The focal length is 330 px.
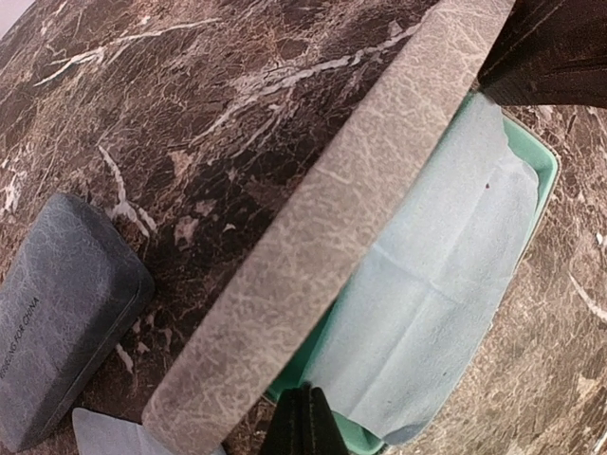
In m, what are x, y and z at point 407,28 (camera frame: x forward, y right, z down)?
(0.152, 0.063, -0.112)

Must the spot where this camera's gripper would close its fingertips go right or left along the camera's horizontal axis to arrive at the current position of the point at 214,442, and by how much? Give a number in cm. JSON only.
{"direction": "left", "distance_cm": 1.8}

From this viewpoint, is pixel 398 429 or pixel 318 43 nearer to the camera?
pixel 398 429

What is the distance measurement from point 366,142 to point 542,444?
0.582ft

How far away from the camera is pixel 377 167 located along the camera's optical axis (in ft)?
0.186

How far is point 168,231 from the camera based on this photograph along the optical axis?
0.495 ft

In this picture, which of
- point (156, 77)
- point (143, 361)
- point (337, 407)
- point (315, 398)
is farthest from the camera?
point (156, 77)

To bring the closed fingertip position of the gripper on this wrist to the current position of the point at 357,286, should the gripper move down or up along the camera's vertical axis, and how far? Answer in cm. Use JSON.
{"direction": "up", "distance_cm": 3.4}

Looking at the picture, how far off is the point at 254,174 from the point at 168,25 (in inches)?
5.15

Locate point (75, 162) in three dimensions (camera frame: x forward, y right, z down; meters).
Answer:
(0.168, -0.137, -0.041)

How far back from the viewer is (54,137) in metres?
0.175

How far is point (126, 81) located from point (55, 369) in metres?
0.168

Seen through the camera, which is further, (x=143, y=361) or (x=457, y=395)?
(x=143, y=361)

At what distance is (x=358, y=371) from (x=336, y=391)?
0.011 meters

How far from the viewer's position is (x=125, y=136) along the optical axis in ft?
0.539

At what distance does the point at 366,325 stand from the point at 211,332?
0.230 feet

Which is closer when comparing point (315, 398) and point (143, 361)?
point (315, 398)

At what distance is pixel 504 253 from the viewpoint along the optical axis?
12.0 cm

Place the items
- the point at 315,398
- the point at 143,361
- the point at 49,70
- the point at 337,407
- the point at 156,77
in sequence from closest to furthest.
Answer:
the point at 315,398
the point at 337,407
the point at 143,361
the point at 156,77
the point at 49,70

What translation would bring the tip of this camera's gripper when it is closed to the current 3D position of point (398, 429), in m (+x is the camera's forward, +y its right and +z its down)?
(0.015, 0.038, 0.026)

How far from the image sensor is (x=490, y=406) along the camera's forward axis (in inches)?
4.60

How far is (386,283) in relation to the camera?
0.113m

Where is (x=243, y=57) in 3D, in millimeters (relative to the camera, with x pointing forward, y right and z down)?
(162, -29, -95)

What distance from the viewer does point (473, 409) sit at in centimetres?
11.8

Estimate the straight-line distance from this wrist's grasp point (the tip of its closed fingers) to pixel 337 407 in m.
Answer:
0.022

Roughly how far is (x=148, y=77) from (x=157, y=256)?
0.110 m

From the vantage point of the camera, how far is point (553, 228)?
12.5cm
